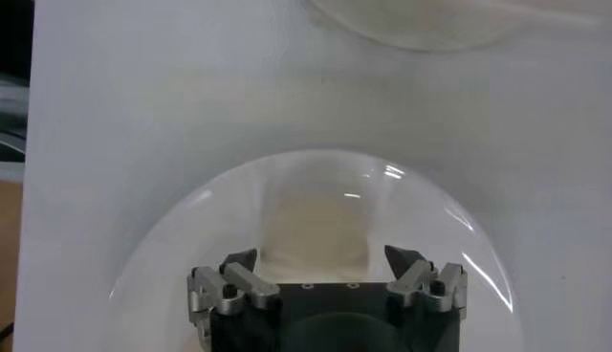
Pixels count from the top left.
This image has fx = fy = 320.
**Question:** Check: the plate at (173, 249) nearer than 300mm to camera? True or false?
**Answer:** true

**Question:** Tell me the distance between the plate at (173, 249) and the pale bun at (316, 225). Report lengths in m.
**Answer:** 0.105m

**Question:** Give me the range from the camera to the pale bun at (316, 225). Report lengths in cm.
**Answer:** 24.3cm

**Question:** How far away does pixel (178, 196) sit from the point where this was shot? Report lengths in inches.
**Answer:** 9.5in

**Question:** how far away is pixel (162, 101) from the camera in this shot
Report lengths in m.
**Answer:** 0.242m

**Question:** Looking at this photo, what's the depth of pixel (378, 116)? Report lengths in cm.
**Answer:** 26.0cm

